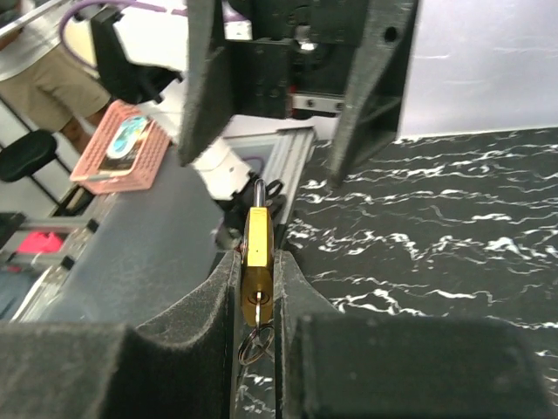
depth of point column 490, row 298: 0.52m
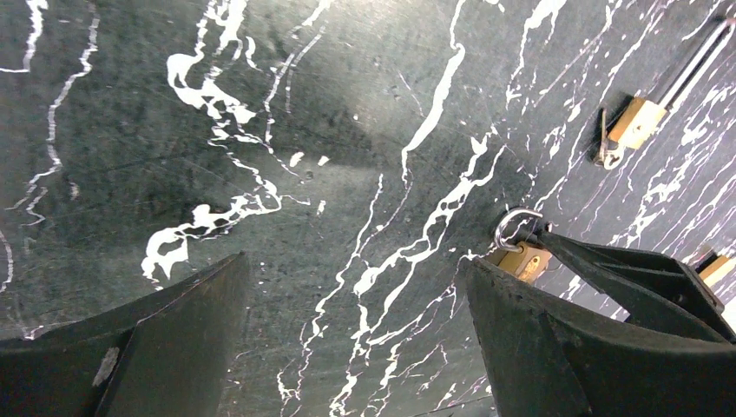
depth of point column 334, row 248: 0.19m
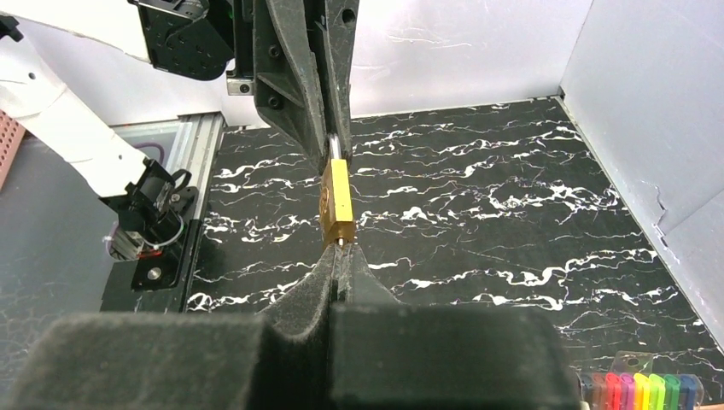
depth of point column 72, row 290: 0.57m
